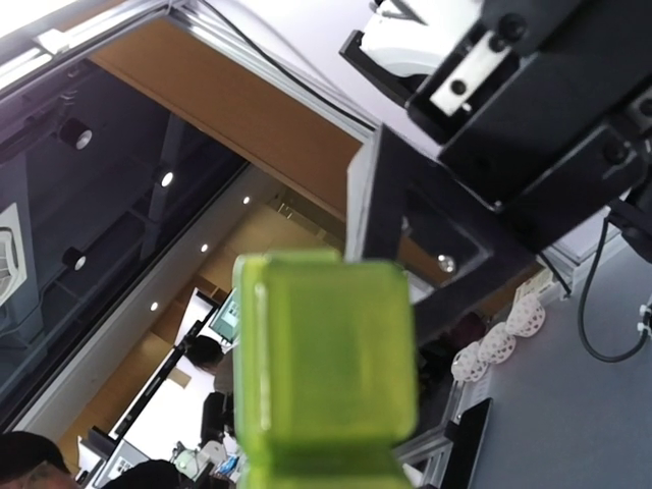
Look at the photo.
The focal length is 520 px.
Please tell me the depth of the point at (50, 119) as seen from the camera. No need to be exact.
3.2 m or so.
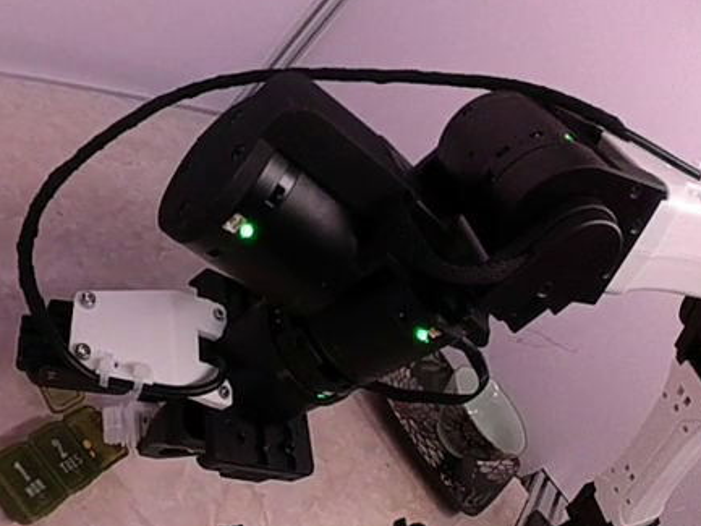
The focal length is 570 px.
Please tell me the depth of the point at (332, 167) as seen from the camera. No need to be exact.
0.2 m or so.
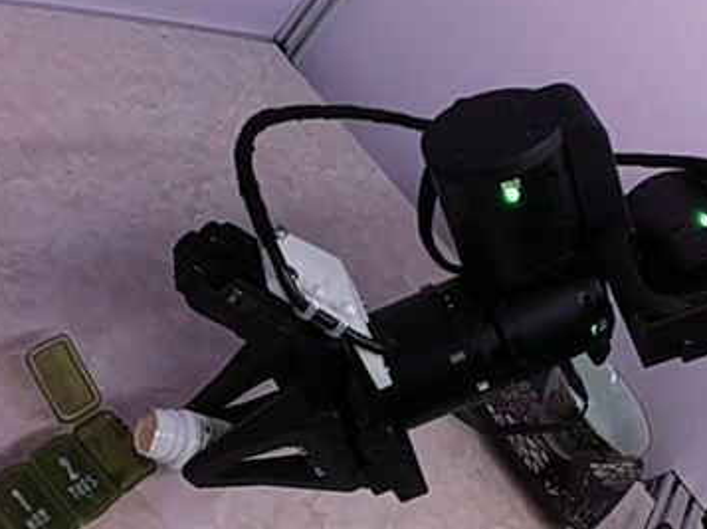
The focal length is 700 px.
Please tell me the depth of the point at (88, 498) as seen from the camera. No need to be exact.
0.3 m or so.
